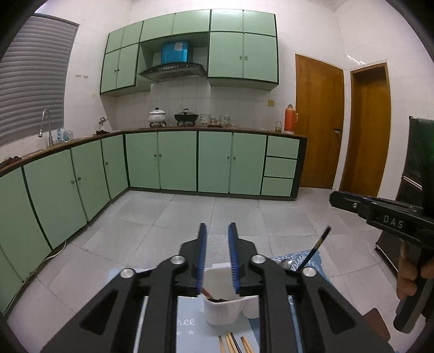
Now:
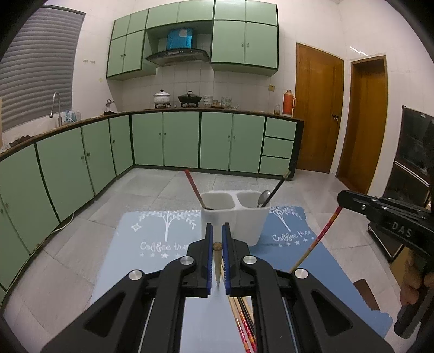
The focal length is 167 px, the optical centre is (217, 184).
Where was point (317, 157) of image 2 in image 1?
[319, 174]
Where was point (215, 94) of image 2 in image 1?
[212, 112]
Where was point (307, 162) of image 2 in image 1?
[309, 179]
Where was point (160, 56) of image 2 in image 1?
[155, 71]
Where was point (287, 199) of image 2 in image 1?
[290, 222]
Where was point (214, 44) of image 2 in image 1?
[210, 57]
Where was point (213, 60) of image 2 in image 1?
[210, 74]
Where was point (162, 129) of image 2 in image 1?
[157, 150]
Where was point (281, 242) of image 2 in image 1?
hidden
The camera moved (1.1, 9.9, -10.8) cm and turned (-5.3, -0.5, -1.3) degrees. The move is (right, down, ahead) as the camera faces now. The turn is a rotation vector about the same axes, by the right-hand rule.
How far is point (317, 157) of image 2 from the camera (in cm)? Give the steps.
Match in image 1: (319, 174)
Lens distortion: too large to triangulate
Estimated depth ≈ 233.8 cm
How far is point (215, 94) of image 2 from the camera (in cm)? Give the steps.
Match in image 1: (212, 112)
Lens distortion: too large to triangulate
Estimated depth ≈ 209.1 cm
